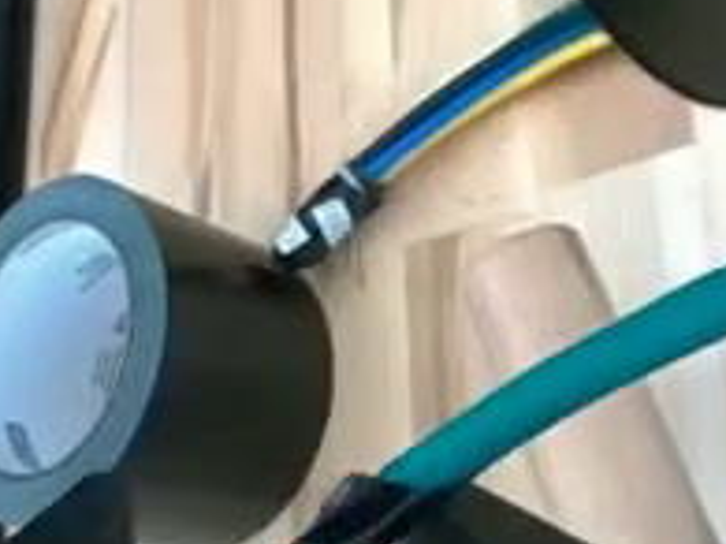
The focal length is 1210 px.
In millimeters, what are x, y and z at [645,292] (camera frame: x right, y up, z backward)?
(69, -6, -322)

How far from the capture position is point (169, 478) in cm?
32.9

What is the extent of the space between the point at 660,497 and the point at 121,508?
0.530ft

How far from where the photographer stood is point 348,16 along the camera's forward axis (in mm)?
411

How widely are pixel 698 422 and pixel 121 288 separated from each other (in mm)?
189

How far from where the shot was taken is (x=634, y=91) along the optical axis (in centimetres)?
34.1

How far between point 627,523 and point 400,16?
0.693 ft

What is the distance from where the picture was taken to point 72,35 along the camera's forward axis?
50.6 cm

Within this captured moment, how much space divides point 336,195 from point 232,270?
0.128ft

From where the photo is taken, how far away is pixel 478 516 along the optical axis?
98 millimetres

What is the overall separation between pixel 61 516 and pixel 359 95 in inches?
12.51

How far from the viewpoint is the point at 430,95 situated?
362 mm

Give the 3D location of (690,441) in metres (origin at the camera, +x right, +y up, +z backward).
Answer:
(0.076, -0.041, -0.304)

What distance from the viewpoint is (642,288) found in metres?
0.323

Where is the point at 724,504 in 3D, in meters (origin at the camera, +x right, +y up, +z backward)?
(0.082, -0.054, -0.295)

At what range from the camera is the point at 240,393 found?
1.113 ft

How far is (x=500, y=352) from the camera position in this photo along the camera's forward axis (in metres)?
0.259
